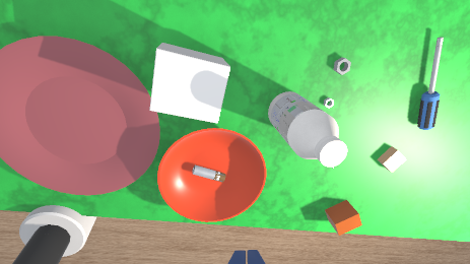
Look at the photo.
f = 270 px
- hand lateral shift for the bottle: Right 7 centimeters.
- which closer to hand, the battery or the plate near (67, 116): The battery.
- Hand cam up/down from the gripper's centerline for the nut near (331, 103): Up.
